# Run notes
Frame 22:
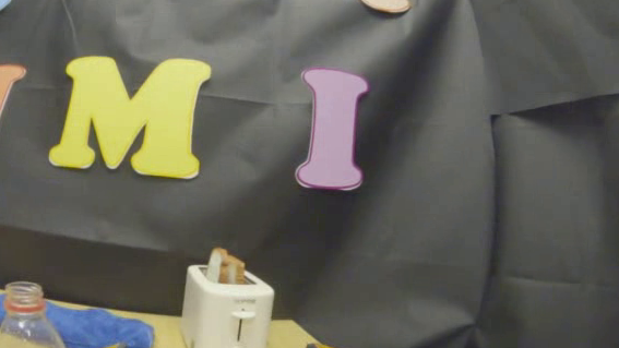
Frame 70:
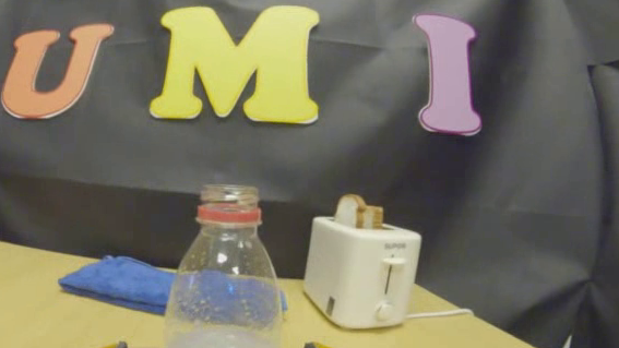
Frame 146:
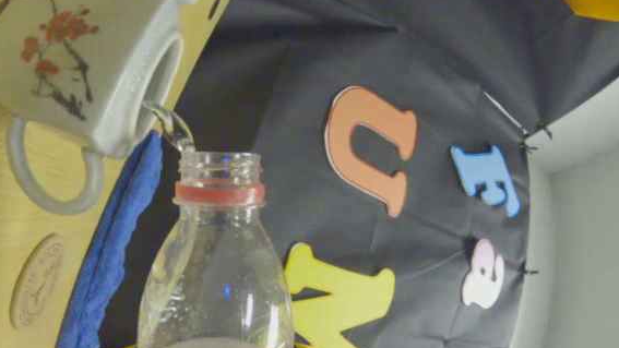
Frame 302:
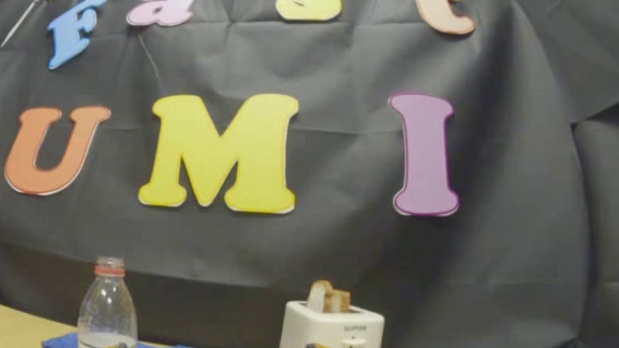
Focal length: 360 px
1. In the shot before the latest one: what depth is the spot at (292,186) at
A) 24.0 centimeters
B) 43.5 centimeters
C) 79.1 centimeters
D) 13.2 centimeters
C)
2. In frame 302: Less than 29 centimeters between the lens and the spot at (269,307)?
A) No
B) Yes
A)
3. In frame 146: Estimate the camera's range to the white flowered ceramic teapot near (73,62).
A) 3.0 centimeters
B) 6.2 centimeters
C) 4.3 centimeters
B)
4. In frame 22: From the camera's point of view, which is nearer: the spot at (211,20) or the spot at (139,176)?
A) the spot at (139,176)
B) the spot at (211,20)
A)
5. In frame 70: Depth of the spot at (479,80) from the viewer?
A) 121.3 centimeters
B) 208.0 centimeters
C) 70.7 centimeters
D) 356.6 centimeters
C)
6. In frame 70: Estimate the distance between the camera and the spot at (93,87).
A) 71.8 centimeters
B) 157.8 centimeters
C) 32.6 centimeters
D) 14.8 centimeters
A)
